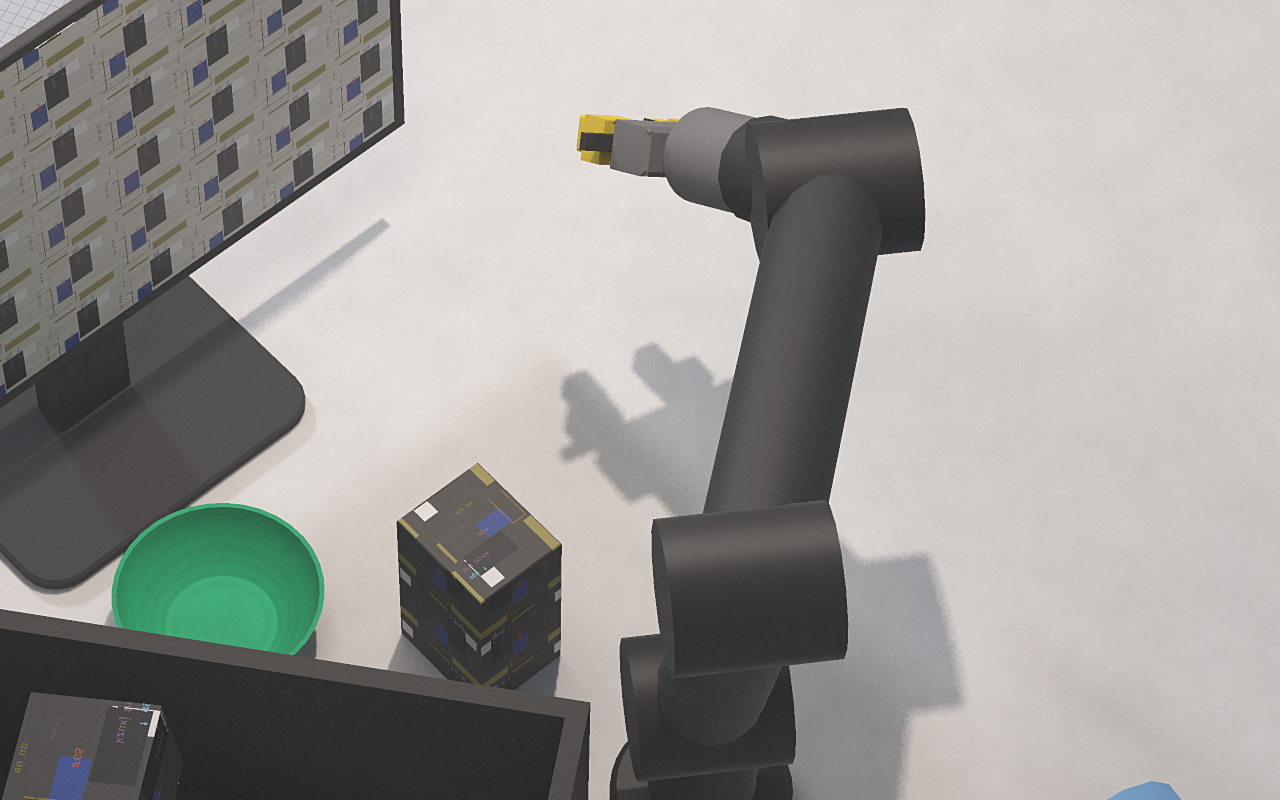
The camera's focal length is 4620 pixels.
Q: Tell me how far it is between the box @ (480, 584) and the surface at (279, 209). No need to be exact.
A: about 0.3 m
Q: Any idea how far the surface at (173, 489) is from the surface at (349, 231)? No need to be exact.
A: about 0.2 m
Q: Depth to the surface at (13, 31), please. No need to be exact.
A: about 4.0 m
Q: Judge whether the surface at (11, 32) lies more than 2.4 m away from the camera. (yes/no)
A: yes
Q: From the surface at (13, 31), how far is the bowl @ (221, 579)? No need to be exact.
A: about 1.2 m
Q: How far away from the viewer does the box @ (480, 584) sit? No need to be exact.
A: about 2.7 m
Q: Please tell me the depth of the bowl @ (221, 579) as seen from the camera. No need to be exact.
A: about 2.9 m
